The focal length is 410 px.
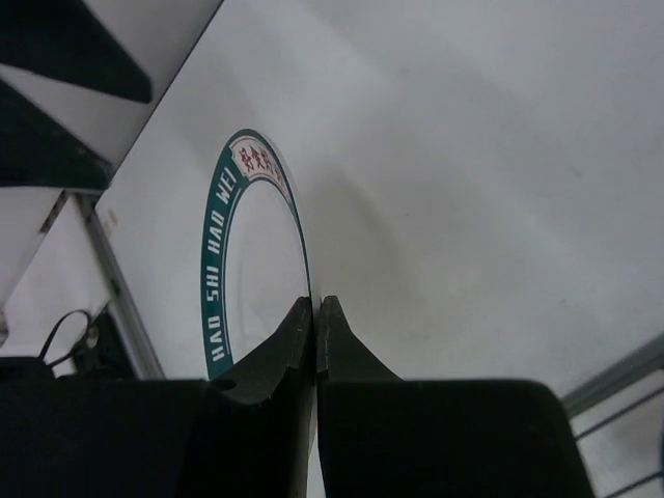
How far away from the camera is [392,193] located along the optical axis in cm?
31.5

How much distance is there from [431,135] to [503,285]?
0.120 metres

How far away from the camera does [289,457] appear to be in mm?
60

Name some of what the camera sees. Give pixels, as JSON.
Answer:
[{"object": "plate", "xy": [260, 250]}]

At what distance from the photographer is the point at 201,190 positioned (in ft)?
1.457

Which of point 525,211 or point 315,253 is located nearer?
point 525,211

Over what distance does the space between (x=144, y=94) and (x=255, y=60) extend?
227mm

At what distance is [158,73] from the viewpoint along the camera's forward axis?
561 mm

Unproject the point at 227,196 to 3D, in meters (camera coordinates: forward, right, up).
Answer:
(0.243, -0.063, 0.033)

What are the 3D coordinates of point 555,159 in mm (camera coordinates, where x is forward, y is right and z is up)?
(260, 142, 59)

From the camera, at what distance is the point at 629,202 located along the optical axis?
0.779 ft

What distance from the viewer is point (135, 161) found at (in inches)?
20.43

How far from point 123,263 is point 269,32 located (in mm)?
326

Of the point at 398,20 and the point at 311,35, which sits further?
the point at 311,35

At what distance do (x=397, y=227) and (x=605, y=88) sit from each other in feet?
0.516

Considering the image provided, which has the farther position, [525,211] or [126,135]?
[126,135]

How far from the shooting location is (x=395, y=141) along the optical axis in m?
0.318

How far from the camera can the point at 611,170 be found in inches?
9.59
